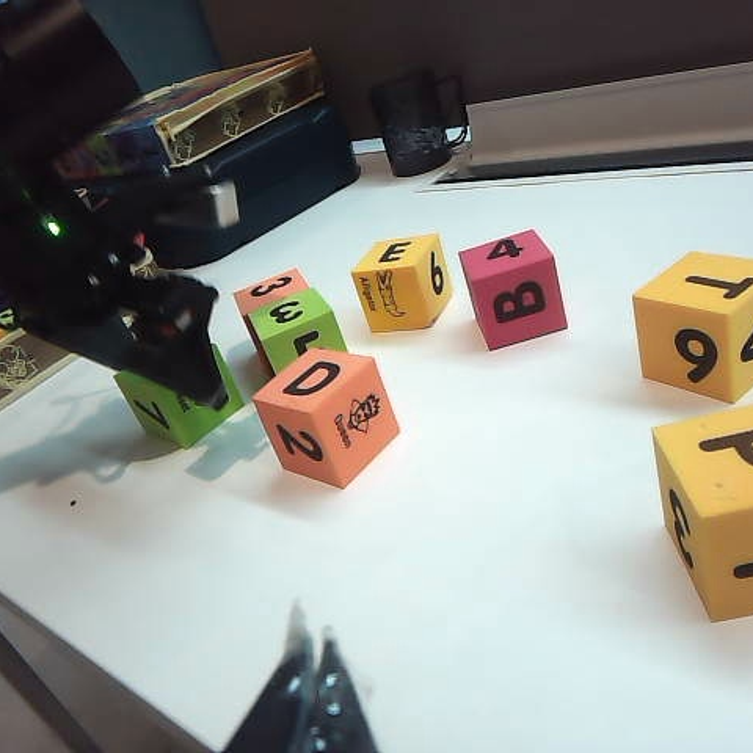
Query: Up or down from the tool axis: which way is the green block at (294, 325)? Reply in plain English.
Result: For pointing at the green block at (294, 325), the required vertical shift in the end effector's frame is down.
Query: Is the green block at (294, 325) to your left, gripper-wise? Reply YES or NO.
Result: YES
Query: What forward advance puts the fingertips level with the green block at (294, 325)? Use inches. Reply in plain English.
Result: Ignoring sideways offset, the green block at (294, 325) is ahead of the fingertips along the tool axis by 13.1 inches.
